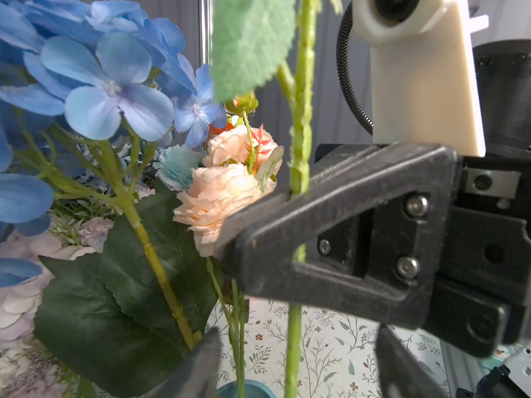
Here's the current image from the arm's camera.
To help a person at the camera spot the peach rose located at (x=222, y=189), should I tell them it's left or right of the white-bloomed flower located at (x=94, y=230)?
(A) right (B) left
(A)
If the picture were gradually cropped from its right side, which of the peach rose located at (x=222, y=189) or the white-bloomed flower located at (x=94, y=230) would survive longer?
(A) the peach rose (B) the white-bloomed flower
(B)
